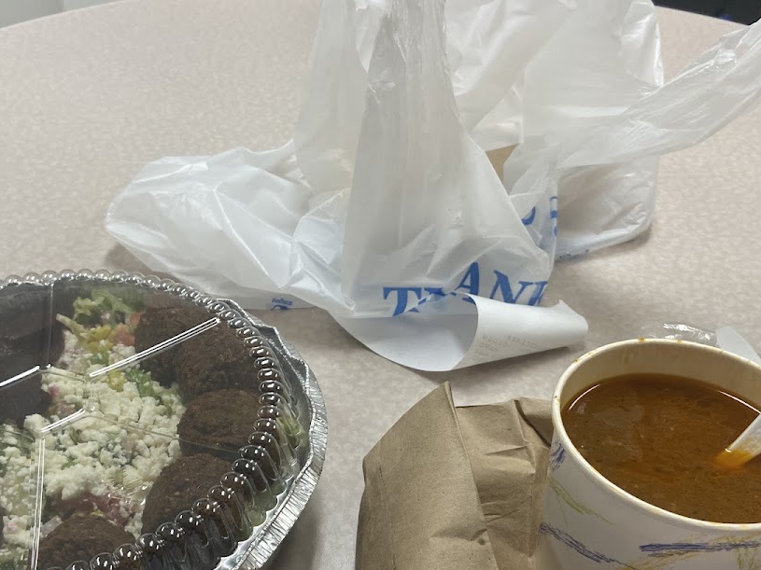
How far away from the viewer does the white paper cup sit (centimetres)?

38.1

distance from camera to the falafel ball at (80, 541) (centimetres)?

41.8

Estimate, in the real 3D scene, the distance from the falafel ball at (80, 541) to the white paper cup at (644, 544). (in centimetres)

21.8

